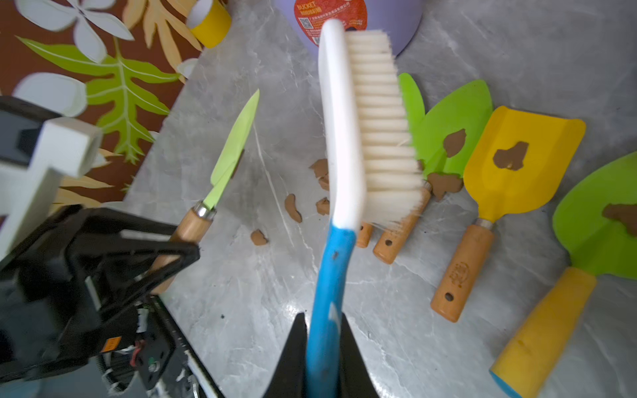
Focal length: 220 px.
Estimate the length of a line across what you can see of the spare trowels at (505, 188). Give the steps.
Physical span ≈ 18.9 cm
Endpoints: (442, 315), (542, 115)
Span in the image = √((542 − 442)² + (315 − 115)²) = 224 px
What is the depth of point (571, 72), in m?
0.21
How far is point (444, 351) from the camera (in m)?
0.20
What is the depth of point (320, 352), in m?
0.06
